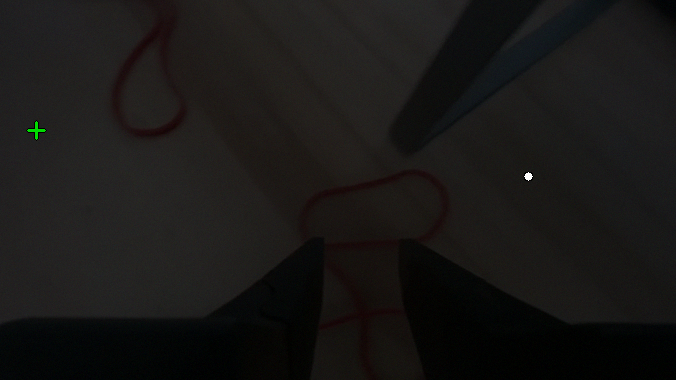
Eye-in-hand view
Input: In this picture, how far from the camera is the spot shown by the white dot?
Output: about 0.16 meters
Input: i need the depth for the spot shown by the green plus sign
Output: about 0.14 meters
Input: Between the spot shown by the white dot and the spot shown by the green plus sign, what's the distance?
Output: about 0.22 meters
